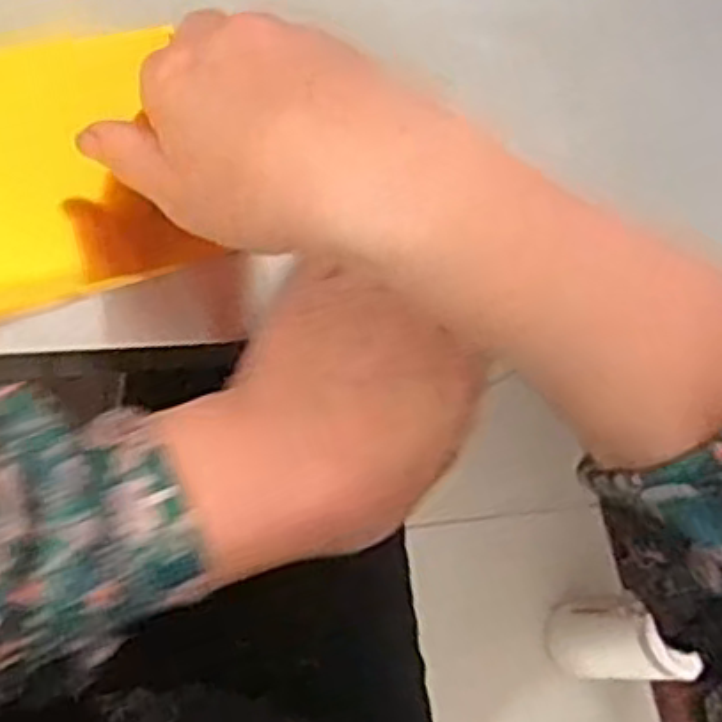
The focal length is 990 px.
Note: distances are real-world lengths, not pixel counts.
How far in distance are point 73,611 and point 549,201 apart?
174mm

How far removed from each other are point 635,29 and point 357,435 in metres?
0.282

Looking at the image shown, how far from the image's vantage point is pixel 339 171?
0.913 feet

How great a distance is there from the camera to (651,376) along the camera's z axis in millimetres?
296

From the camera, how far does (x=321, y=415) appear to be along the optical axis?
0.323 metres

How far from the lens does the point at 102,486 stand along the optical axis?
28.5cm

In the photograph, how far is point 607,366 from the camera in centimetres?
29.5

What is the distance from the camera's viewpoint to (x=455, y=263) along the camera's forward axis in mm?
282

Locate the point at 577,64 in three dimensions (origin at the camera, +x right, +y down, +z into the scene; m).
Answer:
(0.099, -0.139, 0.473)

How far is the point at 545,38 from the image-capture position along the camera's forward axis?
18.66 inches

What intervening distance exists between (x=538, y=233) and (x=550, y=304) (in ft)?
0.066

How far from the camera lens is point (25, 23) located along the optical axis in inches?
15.20

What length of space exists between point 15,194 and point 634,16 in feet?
1.024

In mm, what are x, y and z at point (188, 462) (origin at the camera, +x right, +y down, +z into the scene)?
(-51, 29, 295)

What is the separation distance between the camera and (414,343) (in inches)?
13.43

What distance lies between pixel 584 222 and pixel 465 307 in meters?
0.044

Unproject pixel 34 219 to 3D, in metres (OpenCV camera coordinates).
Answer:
(-0.133, -0.058, 0.388)

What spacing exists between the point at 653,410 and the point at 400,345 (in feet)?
0.265
